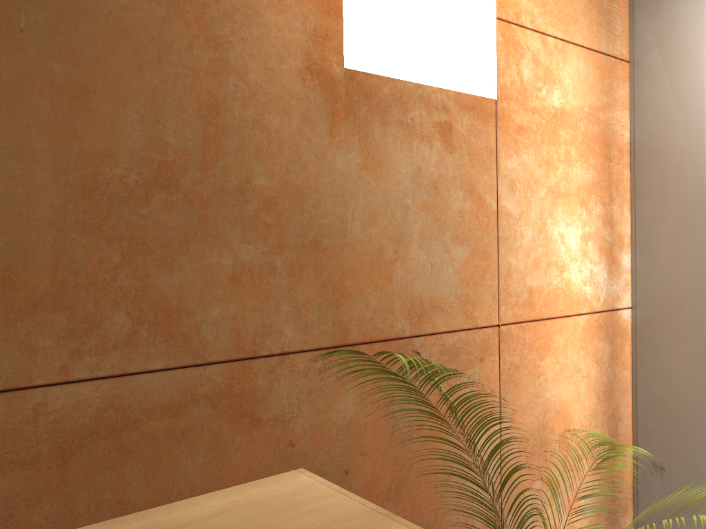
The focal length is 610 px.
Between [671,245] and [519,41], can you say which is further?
[671,245]

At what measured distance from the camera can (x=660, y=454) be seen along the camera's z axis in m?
2.35

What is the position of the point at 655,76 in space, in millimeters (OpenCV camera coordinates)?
(1151, -715, 2327)

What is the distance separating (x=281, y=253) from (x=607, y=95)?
1.55 m

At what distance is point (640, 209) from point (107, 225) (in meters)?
2.00

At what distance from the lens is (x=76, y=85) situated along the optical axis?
118cm

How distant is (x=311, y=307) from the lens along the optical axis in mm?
1511

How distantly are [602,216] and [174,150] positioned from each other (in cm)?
166

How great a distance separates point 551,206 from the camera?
211cm

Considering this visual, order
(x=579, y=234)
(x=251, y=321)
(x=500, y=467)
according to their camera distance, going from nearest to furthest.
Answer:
(x=251, y=321)
(x=500, y=467)
(x=579, y=234)

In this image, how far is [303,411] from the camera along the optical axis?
59.0 inches

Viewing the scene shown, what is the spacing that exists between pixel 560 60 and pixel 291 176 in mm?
1204

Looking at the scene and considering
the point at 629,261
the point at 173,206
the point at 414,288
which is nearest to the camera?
the point at 173,206

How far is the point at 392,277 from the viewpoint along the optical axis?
5.48 feet

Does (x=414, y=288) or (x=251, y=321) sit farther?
(x=414, y=288)

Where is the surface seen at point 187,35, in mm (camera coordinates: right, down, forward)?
(-356, -492, 1313)

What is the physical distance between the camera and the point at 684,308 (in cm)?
226

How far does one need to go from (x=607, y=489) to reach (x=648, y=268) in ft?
2.82

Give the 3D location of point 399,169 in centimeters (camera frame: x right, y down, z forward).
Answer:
(13, -26, 168)

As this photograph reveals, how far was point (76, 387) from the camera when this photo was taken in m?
1.18

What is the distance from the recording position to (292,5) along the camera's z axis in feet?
4.83

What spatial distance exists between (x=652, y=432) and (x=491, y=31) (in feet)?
5.34
